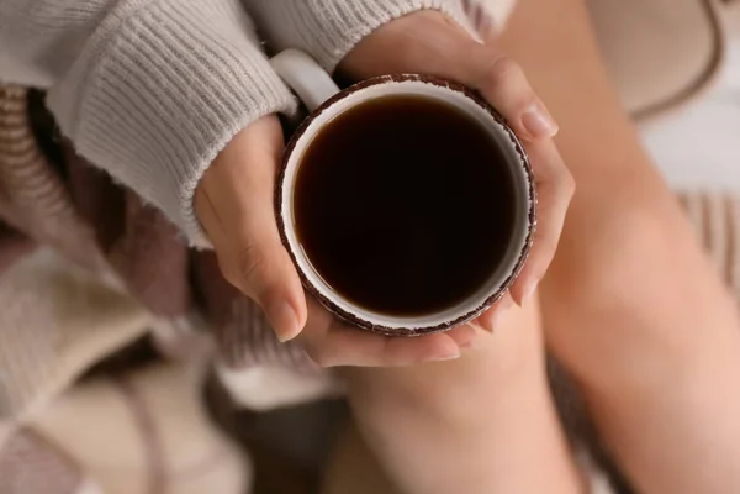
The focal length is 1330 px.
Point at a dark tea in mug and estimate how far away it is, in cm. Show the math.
Pixel: (405, 204)
Edges: (301, 159), (506, 251)
Size in pixels = sqrt((506 - 301)**2 + (251 - 159)**2) = 225 px
Actual size ~ 7.7 cm
Distance = focal length * actual size / size in pixels = 1330 * 7.7 / 225 = 45.5 cm
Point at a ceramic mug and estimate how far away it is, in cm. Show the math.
Pixel: (395, 87)
Edges: (289, 50), (491, 304)
Size in pixels = sqrt((491 - 289)**2 + (304 - 50)**2) = 325 px
Actual size ~ 10.8 cm
Distance = focal length * actual size / size in pixels = 1330 * 10.8 / 325 = 44.2 cm
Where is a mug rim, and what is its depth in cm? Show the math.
Pixel: (333, 304)
Edges: (338, 92), (474, 319)
Size in pixels = sqrt((474 - 338)**2 + (319 - 92)**2) = 265 px
Actual size ~ 8.8 cm
Distance = focal length * actual size / size in pixels = 1330 * 8.8 / 265 = 44.2 cm
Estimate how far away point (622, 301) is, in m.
0.532
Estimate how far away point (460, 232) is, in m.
0.463
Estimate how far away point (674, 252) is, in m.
0.541
